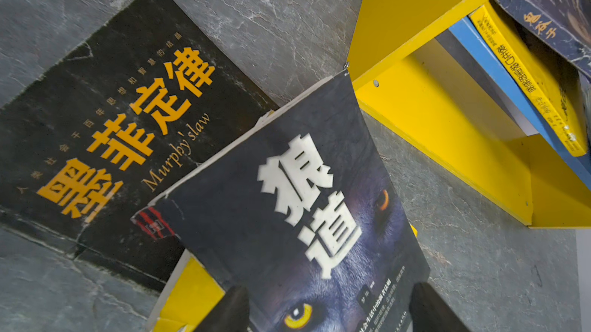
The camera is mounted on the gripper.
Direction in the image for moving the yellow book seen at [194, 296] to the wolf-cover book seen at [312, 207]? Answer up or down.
Up.
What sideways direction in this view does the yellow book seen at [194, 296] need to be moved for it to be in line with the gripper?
Right.
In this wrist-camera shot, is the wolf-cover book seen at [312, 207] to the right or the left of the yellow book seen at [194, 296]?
Right.
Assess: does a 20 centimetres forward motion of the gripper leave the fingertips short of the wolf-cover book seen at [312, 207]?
No.
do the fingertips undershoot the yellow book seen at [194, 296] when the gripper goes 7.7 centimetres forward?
No.
